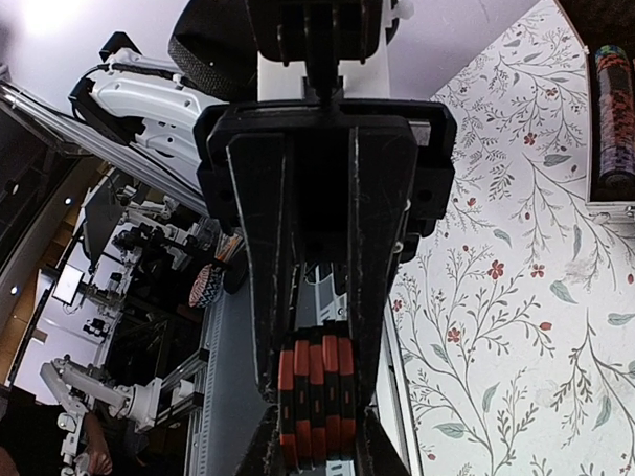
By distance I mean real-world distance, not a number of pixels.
Can you estimate how far pixel [523, 298] is from pixel [423, 182]? Reply in plain English.
Answer:
The 3D distance between pixel [423, 182] and pixel [523, 298] comes to 218 mm.
Of pixel [250, 403] and pixel [423, 182], is the latter farther from the camera?
Answer:
No.
Pixel [250, 403] to pixel [563, 78], how far? Reply in plain English.
Answer:
Pixel [250, 403] and pixel [563, 78] are 661 mm apart.
For pixel [563, 78] and pixel [523, 298], whose distance to the camera is larger? Reply in plain English.
Answer:
Given pixel [563, 78] and pixel [523, 298], the farther one from the lens is pixel [563, 78].
From where the camera stands, is pixel [229, 153] or pixel [142, 336] closer? Reply in plain English.
Answer:
Weighing pixel [229, 153] against pixel [142, 336] for camera distance, the nearer is pixel [229, 153].
What is the distance between pixel [229, 153] and pixel [371, 224], measured point to point? Reply in plain English.
Answer:
The 3D distance between pixel [229, 153] and pixel [371, 224] comes to 50 mm.
Estimate how far from the lens pixel [371, 224] is. Reply in plain English.
Answer:
Along the camera's viewing axis, pixel [371, 224] is 95 mm out.
